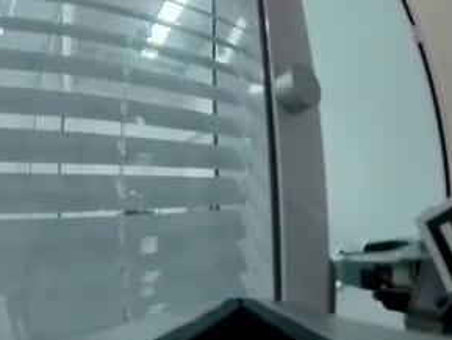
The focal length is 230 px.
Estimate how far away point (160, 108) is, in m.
0.11
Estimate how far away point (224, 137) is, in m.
0.12
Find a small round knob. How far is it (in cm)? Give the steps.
Location: (296, 86)
Opposite edges: (289, 67), (304, 112)
Apparent span = √((304 − 289)² + (112 − 67)²) = 47 px
Real span ≈ 2.7 cm
Distance = focal length × real span ÷ apparent span = 230 × 2.7 ÷ 47 = 13.2 cm
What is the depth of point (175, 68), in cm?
11.2
